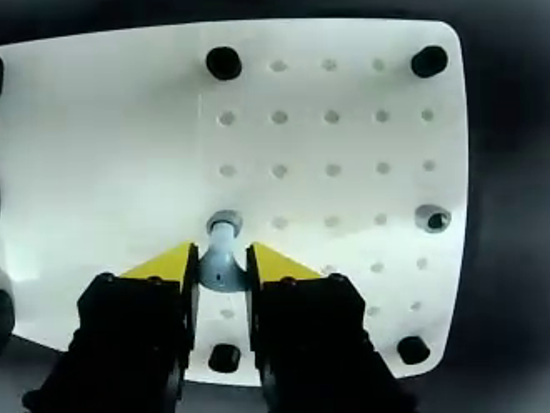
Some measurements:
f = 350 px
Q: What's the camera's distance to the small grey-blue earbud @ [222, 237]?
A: 11.2 centimeters or so.
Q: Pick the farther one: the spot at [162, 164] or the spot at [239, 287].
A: That's the spot at [162, 164].
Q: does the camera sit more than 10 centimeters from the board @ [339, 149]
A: Yes
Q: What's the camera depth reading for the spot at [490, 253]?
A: 14.6 centimeters.
